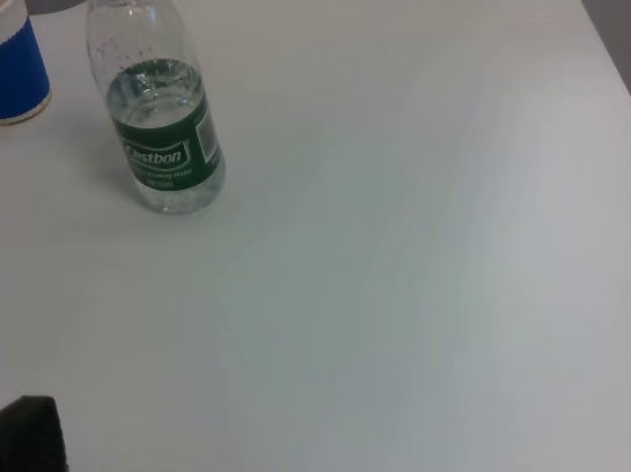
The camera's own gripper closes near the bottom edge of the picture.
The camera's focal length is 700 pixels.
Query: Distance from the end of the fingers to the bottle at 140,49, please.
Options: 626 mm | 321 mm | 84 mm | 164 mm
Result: 321 mm
